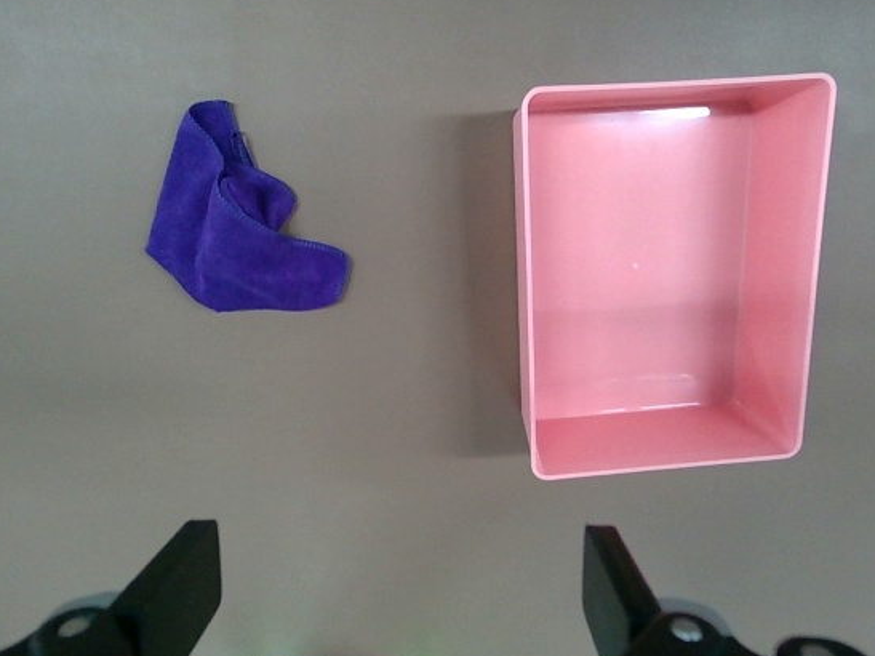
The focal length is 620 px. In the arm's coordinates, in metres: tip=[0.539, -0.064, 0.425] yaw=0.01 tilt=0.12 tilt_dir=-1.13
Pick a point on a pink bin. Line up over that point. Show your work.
Pink bin: at (528, 279)
Spot straight below the gripper: (408, 272)
Error right in the picture ≈ 0.095 m
Error up in the picture ≈ 0.008 m
Picture right, in the arm's axes = (cos(yaw), sin(yaw)) = (cos(0.01), sin(0.01)) = (1.000, 0.010)
Picture up, in the arm's axes = (-sin(yaw), cos(yaw)) = (-0.010, 1.000)
Move = error right × picture right + error up × picture up = 0.095 × (1.000, 0.010) + 0.008 × (-0.010, 1.000) = (0.095, 0.009) m
New position = tip + move = (0.539, -0.064) + (0.095, 0.009) = (0.634, -0.055) m
Distance to move = √(0.095² + 0.009²) = 0.095 m
Lined up already (within 0.02 m)? 0.095 ≥ 0.02, so no
